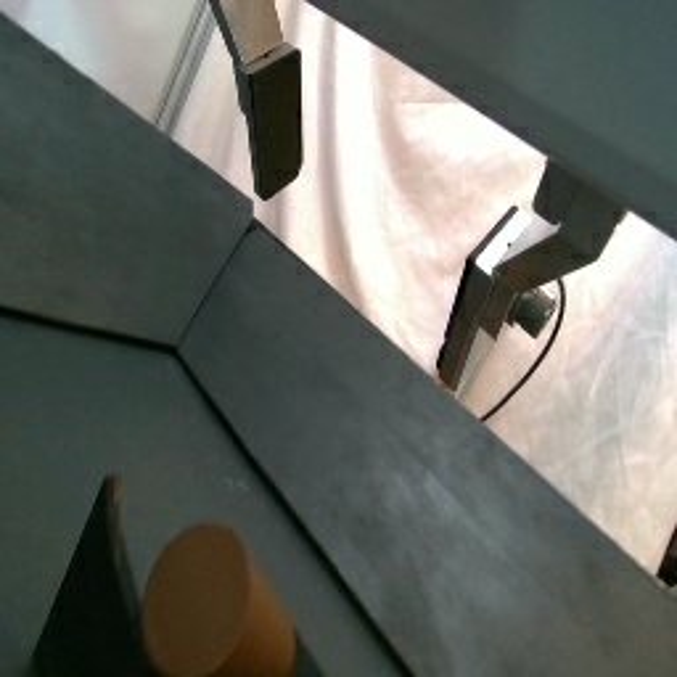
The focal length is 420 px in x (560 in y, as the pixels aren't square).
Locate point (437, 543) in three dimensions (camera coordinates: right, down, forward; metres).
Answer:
(0.097, 0.137, 0.373)

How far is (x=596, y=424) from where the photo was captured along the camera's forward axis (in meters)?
0.435

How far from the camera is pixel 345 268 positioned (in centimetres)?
68.4

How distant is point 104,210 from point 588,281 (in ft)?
1.839

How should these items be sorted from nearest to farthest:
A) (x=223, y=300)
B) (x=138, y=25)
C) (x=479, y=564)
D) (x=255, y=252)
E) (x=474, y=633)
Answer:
(x=474, y=633), (x=479, y=564), (x=223, y=300), (x=255, y=252), (x=138, y=25)

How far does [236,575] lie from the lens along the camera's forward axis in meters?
0.151

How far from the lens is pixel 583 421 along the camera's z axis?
448 mm

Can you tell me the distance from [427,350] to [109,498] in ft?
1.605

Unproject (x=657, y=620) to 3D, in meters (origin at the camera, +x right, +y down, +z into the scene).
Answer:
(0.270, 0.173, 0.341)

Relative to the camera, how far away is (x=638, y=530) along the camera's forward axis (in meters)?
0.389

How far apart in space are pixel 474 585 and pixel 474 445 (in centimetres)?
11.2

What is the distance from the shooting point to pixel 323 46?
76.7cm

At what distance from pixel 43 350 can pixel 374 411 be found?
1.035ft

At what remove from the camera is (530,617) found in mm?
340

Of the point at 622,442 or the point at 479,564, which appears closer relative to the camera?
the point at 479,564

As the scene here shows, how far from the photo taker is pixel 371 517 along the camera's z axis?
38.6 cm

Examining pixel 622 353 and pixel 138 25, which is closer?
pixel 622 353

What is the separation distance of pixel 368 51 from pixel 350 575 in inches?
25.73

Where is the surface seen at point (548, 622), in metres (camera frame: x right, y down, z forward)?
(0.180, 0.174, 0.338)

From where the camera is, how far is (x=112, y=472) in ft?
0.979

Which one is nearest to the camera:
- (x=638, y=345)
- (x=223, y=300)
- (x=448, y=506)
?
(x=448, y=506)

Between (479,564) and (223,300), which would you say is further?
(223,300)

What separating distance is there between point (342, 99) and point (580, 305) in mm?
470
